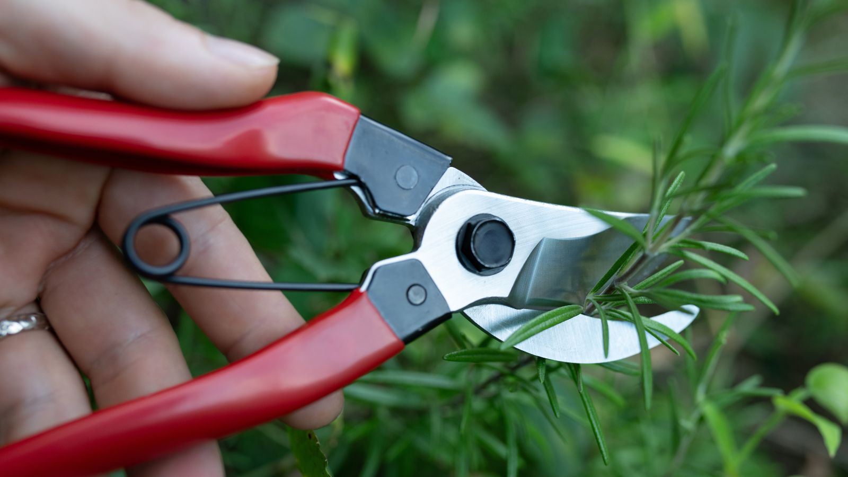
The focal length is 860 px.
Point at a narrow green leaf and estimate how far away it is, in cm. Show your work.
Position in the image: (643, 351)
Edges: (629, 293), (650, 408)
Size in the image = sqrt((650 - 629)^2 + (408 - 293)^2) = 117 px
Real size: about 2.4 cm
Depth = focal length * real size / size in the image = 860 * 2.4 / 117 = 17.6 cm
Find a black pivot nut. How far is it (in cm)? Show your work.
Position in the image: (485, 245)
Edges: (484, 274), (486, 214)
Size in the image = sqrt((486 - 484)^2 + (274 - 214)^2) = 60 px
Real size: about 1.4 cm
Depth = focal length * real size / size in the image = 860 * 1.4 / 60 = 20.1 cm
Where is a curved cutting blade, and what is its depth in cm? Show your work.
Position in the image: (573, 334)
Edges: (463, 313), (685, 327)
Size in the image = sqrt((685 - 463)^2 + (327 - 313)^2) = 222 px
Real size: about 5.1 cm
Depth = focal length * real size / size in the image = 860 * 5.1 / 222 = 19.8 cm
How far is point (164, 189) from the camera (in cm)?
22.4
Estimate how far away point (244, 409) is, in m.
0.182
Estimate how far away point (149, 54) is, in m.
0.207
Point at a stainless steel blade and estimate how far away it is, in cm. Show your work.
Position in the image: (530, 270)
Edges: (413, 217), (680, 328)
Size in the image = sqrt((680 - 413)^2 + (328 - 217)^2) = 289 px
Real size: about 6.9 cm
Depth = focal length * real size / size in the image = 860 * 6.9 / 289 = 20.5 cm
